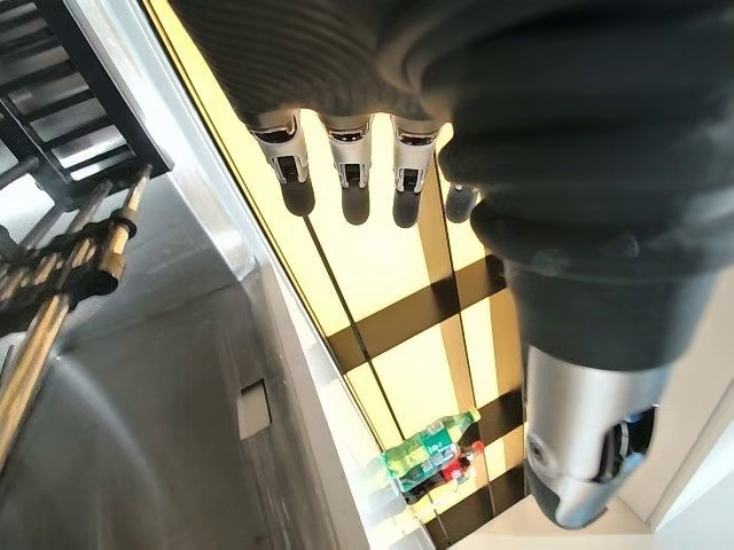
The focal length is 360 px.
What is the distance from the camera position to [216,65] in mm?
81

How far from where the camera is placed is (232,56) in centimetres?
7.7

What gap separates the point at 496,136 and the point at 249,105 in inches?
2.57

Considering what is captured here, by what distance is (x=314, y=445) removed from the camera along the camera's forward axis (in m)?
0.24

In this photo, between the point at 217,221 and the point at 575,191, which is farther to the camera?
the point at 217,221

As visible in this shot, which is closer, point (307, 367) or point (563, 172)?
point (563, 172)

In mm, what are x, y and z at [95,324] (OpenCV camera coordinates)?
(-358, 38, 460)

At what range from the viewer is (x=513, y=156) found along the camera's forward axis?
59 millimetres

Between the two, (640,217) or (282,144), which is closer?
(640,217)

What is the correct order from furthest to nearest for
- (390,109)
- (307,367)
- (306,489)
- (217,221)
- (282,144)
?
(217,221) > (307,367) > (306,489) > (282,144) > (390,109)

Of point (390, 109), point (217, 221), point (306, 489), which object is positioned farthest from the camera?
point (217, 221)

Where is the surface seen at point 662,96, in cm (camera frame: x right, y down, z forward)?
(3.7, -2.6, 4.6)

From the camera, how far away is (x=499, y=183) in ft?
0.21

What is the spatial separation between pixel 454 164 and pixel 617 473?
7.8cm

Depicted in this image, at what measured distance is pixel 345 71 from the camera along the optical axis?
0.08 meters

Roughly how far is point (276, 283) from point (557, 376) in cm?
40.1

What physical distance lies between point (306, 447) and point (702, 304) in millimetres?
231

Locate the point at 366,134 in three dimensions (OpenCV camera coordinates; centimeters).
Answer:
(-0.3, -6.3, 14.0)

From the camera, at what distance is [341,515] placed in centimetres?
20.1

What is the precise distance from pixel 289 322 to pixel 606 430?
1.048 ft

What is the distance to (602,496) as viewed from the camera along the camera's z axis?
0.09 m

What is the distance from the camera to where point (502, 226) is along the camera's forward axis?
6.8 cm

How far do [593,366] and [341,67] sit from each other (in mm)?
79
